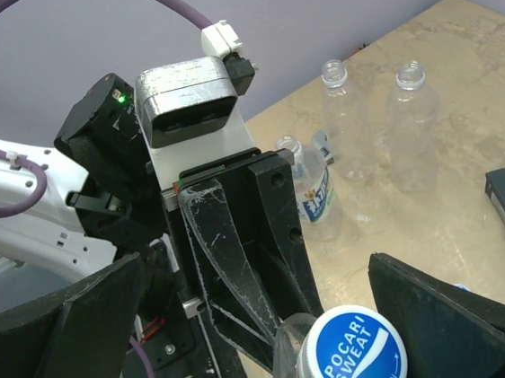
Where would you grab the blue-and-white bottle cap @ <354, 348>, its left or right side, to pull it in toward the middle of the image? left
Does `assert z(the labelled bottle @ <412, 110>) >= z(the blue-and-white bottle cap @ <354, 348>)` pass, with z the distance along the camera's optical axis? yes
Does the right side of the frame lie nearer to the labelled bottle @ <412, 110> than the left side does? yes
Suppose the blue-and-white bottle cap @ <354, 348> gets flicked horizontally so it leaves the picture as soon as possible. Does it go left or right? right
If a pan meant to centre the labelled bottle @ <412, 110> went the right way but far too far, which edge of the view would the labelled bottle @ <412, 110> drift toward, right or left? left
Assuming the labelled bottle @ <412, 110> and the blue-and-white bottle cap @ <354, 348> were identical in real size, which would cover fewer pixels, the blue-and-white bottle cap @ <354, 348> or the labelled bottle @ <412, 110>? the labelled bottle
